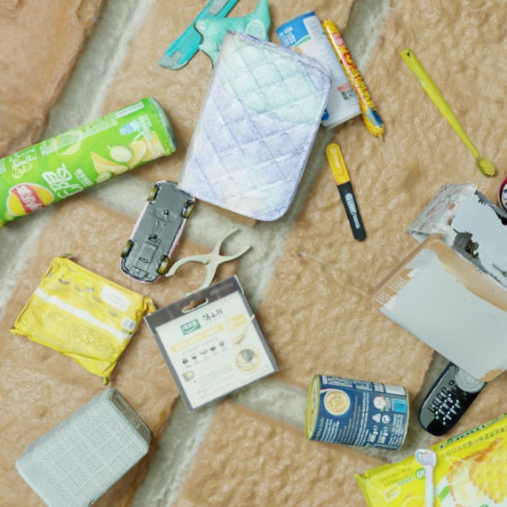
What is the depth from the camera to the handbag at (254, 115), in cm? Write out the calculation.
Edges: (283, 48), (227, 210)
Actual span across the line of sight ~ 19.4 cm
Span in pixels = sqrt((283 - 227)**2 + (210 - 48)**2) = 171 px
Focal length ~ 810 px
Depth = focal length * actual span / span in pixels = 810 * 19.4 / 171 = 91.9 cm
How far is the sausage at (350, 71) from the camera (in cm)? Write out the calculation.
Edges: (326, 19), (380, 138)
Actual span across the line of sight ~ 15.9 cm
Span in pixels = sqrt((380 - 326)**2 + (138 - 19)**2) = 131 px
Depth = focal length * actual span / span in pixels = 810 * 15.9 / 131 = 98.3 cm
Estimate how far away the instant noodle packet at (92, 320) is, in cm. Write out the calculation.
Edges: (33, 290), (129, 343)
Actual span across the line of sight ~ 12.4 cm
Span in pixels = sqrt((129 - 33)**2 + (343 - 290)**2) = 110 px
Depth = focal length * actual span / span in pixels = 810 * 12.4 / 110 = 91.3 cm
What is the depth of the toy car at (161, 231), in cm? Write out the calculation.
Edges: (177, 183), (136, 280)
Actual span across the line of sight ~ 12.1 cm
Span in pixels = sqrt((177 - 136)**2 + (280 - 183)**2) = 105 px
Depth = focal length * actual span / span in pixels = 810 * 12.1 / 105 = 93.3 cm
